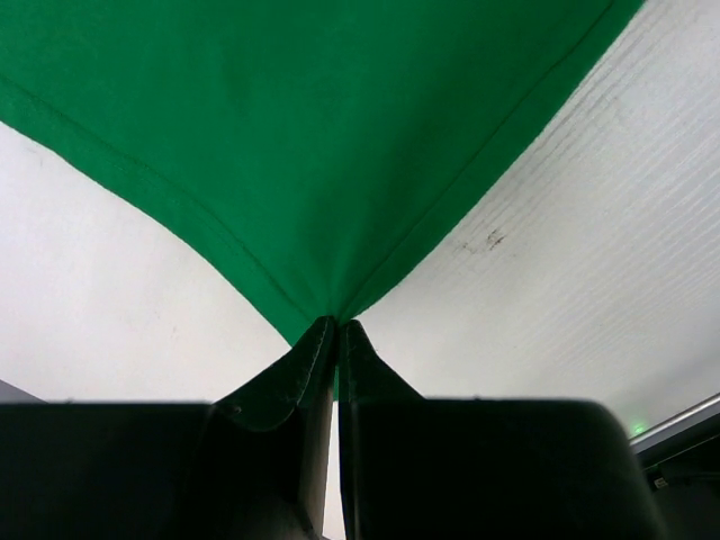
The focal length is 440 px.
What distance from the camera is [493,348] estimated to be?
21.3 centimetres

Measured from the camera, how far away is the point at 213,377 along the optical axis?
26.3 centimetres

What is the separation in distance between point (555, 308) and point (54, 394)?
1.072 ft

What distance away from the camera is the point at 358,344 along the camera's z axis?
0.114 metres

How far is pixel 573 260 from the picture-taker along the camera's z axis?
18.0 centimetres

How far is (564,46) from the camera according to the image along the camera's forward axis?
0.449ft

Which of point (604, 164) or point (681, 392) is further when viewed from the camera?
point (681, 392)

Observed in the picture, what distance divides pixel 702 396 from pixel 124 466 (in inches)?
10.06

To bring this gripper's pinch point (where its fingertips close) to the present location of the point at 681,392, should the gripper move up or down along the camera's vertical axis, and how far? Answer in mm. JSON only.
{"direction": "down", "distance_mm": 38}

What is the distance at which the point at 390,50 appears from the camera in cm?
14.3

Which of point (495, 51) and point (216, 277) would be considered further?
point (216, 277)

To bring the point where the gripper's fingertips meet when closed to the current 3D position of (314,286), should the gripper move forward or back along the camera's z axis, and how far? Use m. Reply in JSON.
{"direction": "forward", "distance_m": 0.050}

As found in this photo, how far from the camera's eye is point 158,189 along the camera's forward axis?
19.5cm

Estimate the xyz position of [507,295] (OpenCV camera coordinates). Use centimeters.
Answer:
(6.8, 0.8, 19.5)

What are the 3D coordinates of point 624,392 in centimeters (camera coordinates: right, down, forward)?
(13.2, 5.6, 21.4)

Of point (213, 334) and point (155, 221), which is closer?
point (155, 221)

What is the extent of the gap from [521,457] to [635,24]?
0.154 meters

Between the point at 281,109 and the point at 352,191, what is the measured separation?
40 mm

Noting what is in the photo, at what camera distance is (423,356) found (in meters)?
0.223

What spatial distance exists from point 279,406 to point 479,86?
124mm

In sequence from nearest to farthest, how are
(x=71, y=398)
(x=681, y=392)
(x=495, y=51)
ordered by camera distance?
(x=495, y=51)
(x=681, y=392)
(x=71, y=398)

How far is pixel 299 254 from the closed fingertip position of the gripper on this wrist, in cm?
5.7

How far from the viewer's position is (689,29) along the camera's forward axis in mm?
131

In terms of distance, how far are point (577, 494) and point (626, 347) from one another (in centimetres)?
20.1

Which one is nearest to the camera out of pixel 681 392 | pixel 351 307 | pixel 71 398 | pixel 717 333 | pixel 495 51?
pixel 495 51

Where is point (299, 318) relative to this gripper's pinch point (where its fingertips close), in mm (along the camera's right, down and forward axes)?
(-22, 3, 66)

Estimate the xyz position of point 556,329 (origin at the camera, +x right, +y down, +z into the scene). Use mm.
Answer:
(92, 24, 200)
